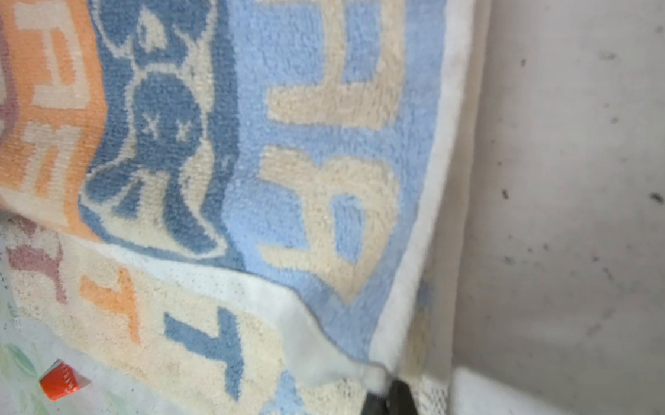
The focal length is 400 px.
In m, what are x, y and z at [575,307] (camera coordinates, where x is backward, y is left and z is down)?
(-0.081, -0.053, 0.020)

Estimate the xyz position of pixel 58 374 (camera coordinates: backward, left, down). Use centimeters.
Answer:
(-25.7, 15.2, 8.6)

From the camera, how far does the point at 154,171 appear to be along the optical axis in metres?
0.127

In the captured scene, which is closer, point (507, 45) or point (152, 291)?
point (507, 45)

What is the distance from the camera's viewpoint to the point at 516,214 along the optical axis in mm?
83

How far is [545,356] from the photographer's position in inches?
3.49

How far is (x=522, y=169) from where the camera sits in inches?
3.12

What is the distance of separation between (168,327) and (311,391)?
6.8 cm

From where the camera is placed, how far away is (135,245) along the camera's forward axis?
0.135m

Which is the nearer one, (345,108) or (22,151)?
(345,108)

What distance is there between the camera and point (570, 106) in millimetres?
71

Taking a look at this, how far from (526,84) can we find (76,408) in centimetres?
29.8

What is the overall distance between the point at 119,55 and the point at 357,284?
9.7cm

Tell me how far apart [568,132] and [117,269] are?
170 millimetres

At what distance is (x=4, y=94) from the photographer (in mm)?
175

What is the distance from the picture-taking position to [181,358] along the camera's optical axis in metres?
0.169

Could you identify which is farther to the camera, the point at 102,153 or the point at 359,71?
the point at 102,153

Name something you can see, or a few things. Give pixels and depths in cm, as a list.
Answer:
- striped towel (211, 60): 10.7 cm
